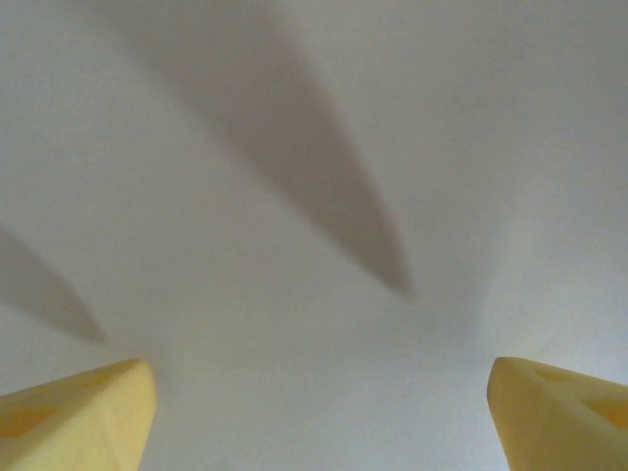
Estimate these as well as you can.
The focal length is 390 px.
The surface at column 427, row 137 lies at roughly 84 millimeters from the camera.
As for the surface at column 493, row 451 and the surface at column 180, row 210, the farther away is the surface at column 493, row 451.
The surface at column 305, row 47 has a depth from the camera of 78 millimeters.
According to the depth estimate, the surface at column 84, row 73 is 78 millimeters from the camera.
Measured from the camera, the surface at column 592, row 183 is 88 millimeters away.
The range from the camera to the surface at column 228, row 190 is 86 millimeters.
